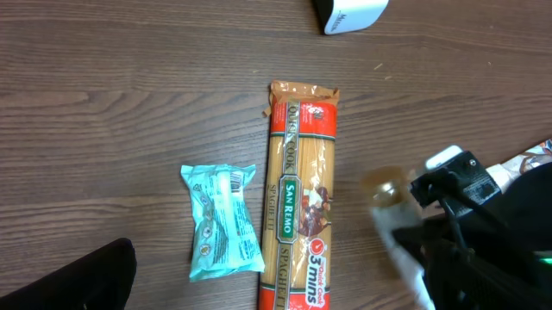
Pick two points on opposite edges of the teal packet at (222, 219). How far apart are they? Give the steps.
True size ≈ 12.3 cm
Edges: (218, 165), (227, 275)
Size in pixels = √((227 - 218)² + (275 - 165)²) = 110 px
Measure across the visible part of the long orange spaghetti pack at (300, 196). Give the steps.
True size ≈ 8.0 cm
Edges: (266, 195), (331, 198)
Size in pixels = √((331 - 266)² + (198 - 195)²) = 65 px
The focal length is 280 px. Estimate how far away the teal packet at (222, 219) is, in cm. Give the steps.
Distance = focal length × true size / size in pixels = 280 × 12.3 / 110 = 31.3 cm
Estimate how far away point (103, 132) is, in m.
0.319
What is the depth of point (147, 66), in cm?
34.1
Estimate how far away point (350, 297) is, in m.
0.368
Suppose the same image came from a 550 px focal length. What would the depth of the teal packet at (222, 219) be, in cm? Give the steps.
Distance = focal length × true size / size in pixels = 550 × 12.3 / 110 = 61.5 cm
